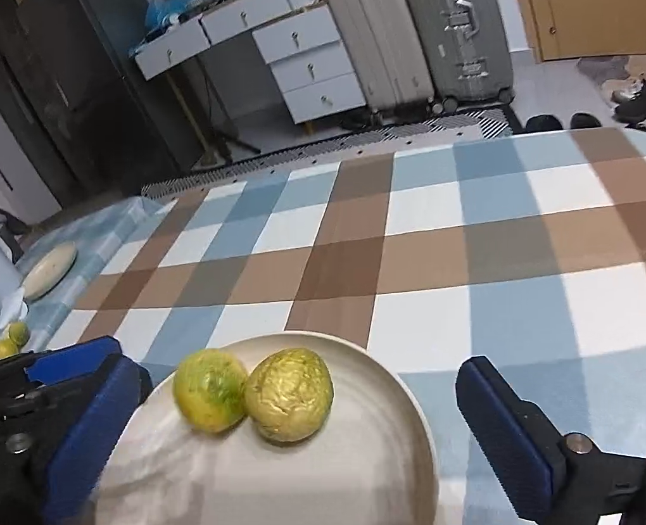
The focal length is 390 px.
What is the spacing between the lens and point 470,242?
28.1 centimetres

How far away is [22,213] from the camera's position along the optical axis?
2758 mm

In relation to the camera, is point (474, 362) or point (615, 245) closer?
point (474, 362)

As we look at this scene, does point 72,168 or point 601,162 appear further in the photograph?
point 72,168

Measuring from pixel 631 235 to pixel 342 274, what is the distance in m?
0.23

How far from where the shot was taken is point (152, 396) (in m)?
0.23

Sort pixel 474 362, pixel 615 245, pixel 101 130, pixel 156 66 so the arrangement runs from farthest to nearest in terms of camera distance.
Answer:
pixel 101 130
pixel 156 66
pixel 615 245
pixel 474 362

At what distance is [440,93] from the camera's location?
5.046 feet

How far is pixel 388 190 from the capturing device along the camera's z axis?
0.37 meters

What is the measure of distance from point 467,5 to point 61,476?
5.506 feet

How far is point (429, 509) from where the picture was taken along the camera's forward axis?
138 millimetres

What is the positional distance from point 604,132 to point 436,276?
0.27 meters

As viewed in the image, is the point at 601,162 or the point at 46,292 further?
the point at 46,292

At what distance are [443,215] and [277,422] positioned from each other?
0.22 meters

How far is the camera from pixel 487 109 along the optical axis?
1.48 metres

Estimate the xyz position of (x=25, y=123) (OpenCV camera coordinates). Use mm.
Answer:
(-2225, -1045, 2159)

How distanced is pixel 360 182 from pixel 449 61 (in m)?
1.34

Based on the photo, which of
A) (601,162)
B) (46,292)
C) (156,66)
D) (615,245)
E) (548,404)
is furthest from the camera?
(156,66)

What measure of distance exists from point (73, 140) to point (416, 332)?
2741mm

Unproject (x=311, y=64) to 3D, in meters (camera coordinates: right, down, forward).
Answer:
(-0.039, -0.876, 1.566)

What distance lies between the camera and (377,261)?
303 millimetres

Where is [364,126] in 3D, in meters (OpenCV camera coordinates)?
(0.200, -0.632, 1.743)

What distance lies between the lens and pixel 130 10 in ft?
5.62
